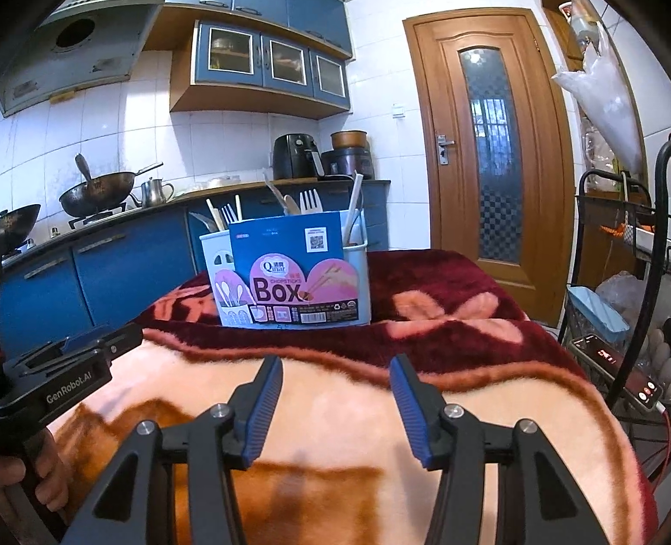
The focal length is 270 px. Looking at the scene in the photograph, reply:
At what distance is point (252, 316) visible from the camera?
0.947 feet

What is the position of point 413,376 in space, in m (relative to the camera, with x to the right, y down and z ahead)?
(0.031, 0.041, 0.097)

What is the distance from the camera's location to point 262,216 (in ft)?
3.104

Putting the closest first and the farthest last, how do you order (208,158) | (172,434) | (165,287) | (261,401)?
(172,434), (261,401), (165,287), (208,158)

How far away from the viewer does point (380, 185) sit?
1.572 m

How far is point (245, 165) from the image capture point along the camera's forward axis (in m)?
1.382

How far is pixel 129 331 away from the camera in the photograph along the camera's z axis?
0.151 metres

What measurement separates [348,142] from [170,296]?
1.381 metres

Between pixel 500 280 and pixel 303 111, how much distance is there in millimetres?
1607

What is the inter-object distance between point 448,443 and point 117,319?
0.836 metres

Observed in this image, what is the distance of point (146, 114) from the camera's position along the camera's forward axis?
873 mm

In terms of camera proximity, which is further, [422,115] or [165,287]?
[422,115]

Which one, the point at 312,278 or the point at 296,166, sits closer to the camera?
the point at 312,278

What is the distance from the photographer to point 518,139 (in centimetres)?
103.2

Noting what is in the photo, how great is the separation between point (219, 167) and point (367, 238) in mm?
929

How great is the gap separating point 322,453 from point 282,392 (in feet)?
0.210

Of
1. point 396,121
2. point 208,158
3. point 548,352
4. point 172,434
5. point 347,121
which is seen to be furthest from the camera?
point 347,121

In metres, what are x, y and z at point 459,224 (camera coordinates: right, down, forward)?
(0.716, -0.290, 1.408)

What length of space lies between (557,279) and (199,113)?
212.8 cm

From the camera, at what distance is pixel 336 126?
1691mm

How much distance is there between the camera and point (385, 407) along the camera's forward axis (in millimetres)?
161

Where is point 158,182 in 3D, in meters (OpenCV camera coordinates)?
(-0.779, -0.418, 0.941)
